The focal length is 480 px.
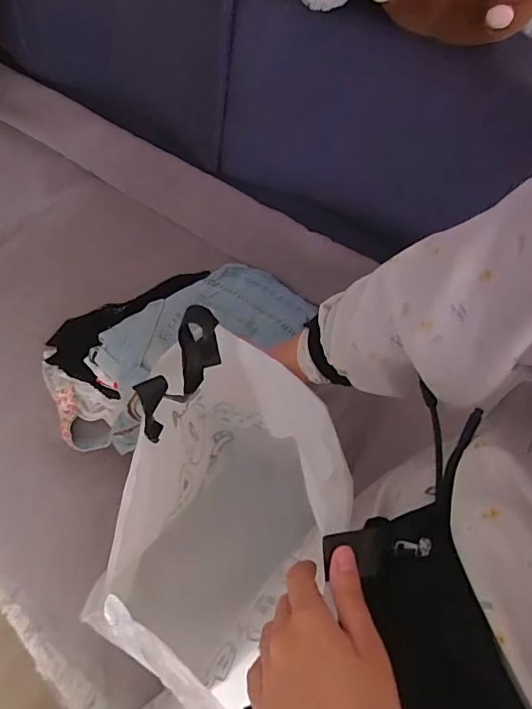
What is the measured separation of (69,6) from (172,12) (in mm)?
217

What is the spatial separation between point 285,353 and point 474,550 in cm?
27.8

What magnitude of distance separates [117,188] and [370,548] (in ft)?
2.725

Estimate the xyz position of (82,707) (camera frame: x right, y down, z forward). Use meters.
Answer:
(-0.214, 0.396, 0.586)

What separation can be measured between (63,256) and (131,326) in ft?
0.976

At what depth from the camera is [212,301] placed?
0.701 metres

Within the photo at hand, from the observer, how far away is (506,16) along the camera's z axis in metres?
0.499

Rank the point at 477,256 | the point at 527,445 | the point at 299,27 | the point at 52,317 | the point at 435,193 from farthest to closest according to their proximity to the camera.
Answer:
the point at 52,317
the point at 435,193
the point at 299,27
the point at 527,445
the point at 477,256

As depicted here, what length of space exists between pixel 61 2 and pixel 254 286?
609 millimetres

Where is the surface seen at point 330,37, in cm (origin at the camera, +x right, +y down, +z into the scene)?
(8.6, -43.6, 60.9)

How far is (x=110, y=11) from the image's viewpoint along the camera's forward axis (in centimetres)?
70.9

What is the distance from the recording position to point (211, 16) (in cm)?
66.0

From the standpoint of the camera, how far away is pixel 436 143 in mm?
669

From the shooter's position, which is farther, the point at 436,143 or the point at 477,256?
the point at 436,143

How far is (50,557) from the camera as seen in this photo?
641 millimetres

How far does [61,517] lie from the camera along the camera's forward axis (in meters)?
0.665

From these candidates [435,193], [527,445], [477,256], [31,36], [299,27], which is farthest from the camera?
[31,36]

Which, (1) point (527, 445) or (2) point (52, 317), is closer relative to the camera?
(1) point (527, 445)

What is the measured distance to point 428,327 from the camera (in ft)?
1.102

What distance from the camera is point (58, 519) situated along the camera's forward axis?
66.2 centimetres

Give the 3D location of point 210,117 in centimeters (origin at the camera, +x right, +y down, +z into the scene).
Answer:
(-10.2, -42.7, 80.2)

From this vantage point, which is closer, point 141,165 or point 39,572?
point 39,572

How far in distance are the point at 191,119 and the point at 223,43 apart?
15.3cm
